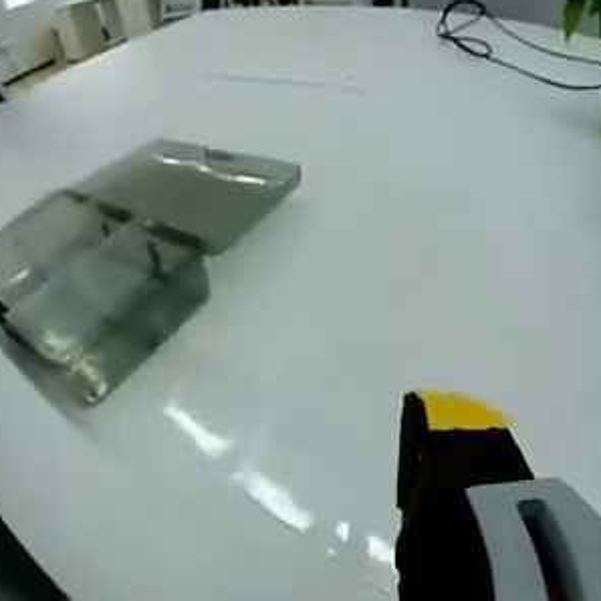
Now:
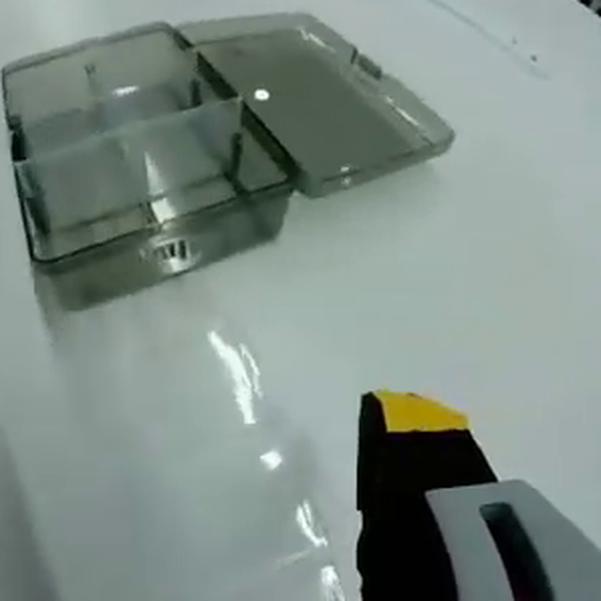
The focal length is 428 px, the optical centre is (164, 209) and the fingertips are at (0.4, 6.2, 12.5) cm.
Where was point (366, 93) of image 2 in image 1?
[226, 176]
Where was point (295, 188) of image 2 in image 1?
[203, 254]
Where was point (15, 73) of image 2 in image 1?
out of view
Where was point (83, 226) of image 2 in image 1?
[67, 350]
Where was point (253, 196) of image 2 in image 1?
[172, 275]
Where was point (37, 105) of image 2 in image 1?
out of view
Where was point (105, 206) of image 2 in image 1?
[77, 330]
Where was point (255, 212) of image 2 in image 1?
[181, 285]
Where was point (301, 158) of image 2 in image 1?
[202, 235]
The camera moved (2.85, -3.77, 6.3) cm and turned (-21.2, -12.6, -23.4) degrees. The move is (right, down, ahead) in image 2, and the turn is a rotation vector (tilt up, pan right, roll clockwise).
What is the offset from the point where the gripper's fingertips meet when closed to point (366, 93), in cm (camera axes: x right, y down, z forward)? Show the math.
Same point in image 1: (226, 176)
Lens distortion: too large to triangulate
Depth ≈ 24.7 cm
Right of the camera ≈ 13.0 cm
Down from the camera ≈ -7.5 cm
Offset = (right, down, depth) - fingertips = (13.0, -7.5, 24.7) - (0.4, 6.2, 12.5) = (12.6, -13.7, 12.2) cm
Would the fingertips close on that exact spot? no
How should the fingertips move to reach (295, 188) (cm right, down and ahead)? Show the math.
Same point in image 1: (203, 254)
Lens distortion: small
Corrected for the turn = (203, 254) rotated by (21.2, 12.6, 23.4) degrees = (313, 128)
Shift in y = 128 - 188 = -60 px
Pixels from centre = 128 - 209 = -81 px
Depth = (focal length * move down - pixels from centre * move ahead) / shift = (428 * (-3.77) - (-81) * 6.3) / (-60) = (-1613.56 - (-510.3)) / (-60) = -1103.26 / (-60) = 18.4 cm
Right of the camera ≈ 5.8 cm
Down from the camera ≈ -0.9 cm
Offset = (right, down, depth) - fingertips = (5.8, -0.9, 18.4) - (0.4, 6.2, 12.5) = (5.4, -7.1, 5.9) cm
Would the fingertips close on that exact spot? no
